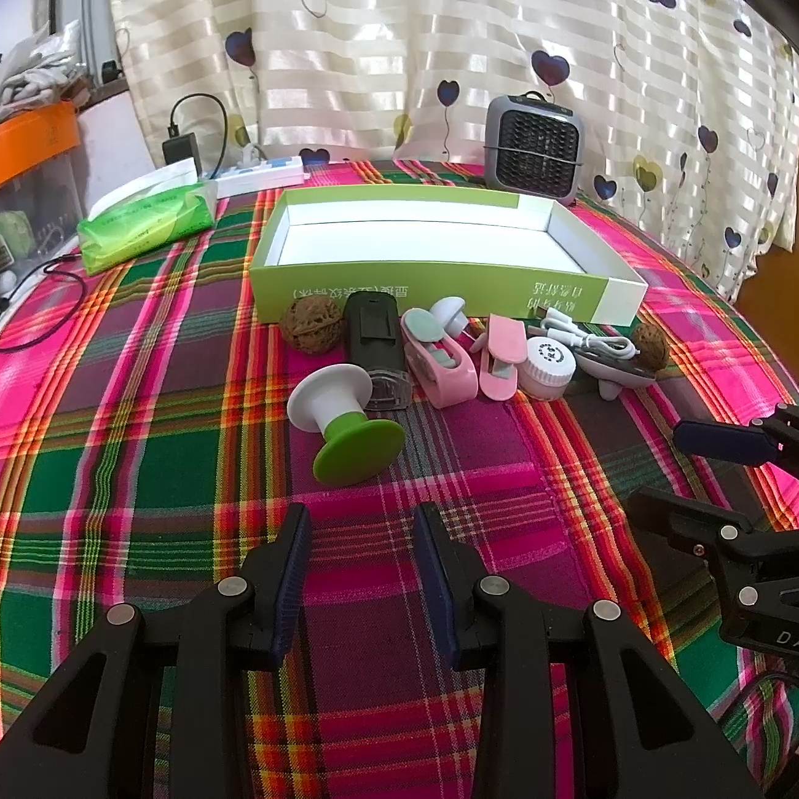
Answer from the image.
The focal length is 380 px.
Question: Can I get the width of the walnut seen at (311, 326), in metres?
Answer: 0.029 m

Question: the depth at the green box seen at (509, 254), in metres?
Answer: 0.259 m

Question: For the green tissue pack seen at (141, 225) and the walnut seen at (311, 326), which is farther from the camera?
Answer: The green tissue pack

Question: Looking at this photo, what's the depth of the small grey heater seen at (533, 139), in metres?
Answer: 0.307 m

